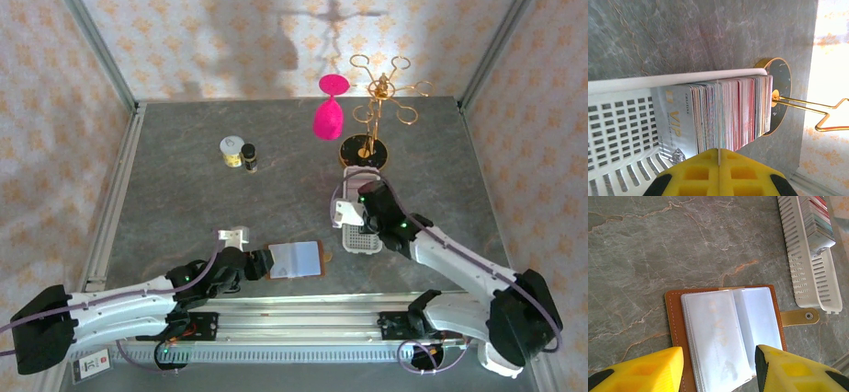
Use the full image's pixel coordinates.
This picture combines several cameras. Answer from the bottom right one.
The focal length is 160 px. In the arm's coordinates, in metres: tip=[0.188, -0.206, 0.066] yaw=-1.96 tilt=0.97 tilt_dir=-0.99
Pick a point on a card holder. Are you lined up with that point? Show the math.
Card holder: at (726, 330)
Going straight down, the gripper lands at: (676, 350)
Offset right in the picture ≈ 0.046 m
Offset up in the picture ≈ 0.018 m
Picture right, in the arm's axes = (cos(yaw), sin(yaw)) = (cos(-1.96), sin(-1.96)) = (-0.379, -0.925)
Picture up, in the arm's axes = (-sin(yaw), cos(yaw)) = (0.925, -0.379)
Move = offset right · picture right + offset up · picture up = 0.046 · (-0.379, -0.925) + 0.018 · (0.925, -0.379) = (-0.001, -0.049) m
New position = tip + move = (0.188, -0.206) + (-0.001, -0.049) = (0.187, -0.255) m
Distance to move = √((-0.001)² + (-0.049)²) = 0.049 m
Lined up (within 0.02 m)? 0.049 ≥ 0.02, so no
